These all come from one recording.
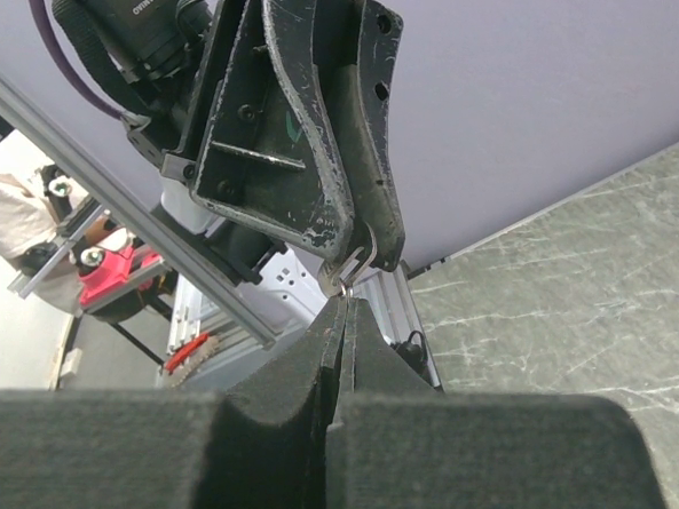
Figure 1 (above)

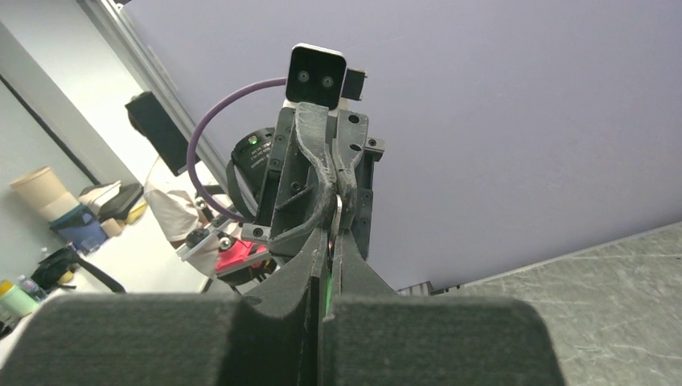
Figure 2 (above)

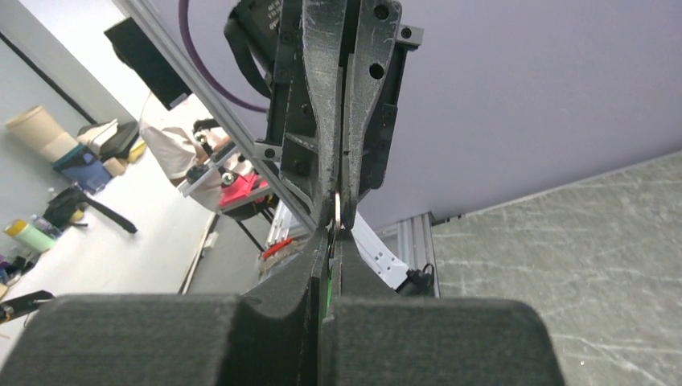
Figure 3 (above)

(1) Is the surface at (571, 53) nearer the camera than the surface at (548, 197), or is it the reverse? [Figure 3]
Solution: the surface at (571, 53)
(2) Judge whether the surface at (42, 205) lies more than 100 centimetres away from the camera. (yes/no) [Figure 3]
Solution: yes
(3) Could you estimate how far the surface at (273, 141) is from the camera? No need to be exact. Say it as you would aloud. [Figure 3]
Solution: twenty-one centimetres
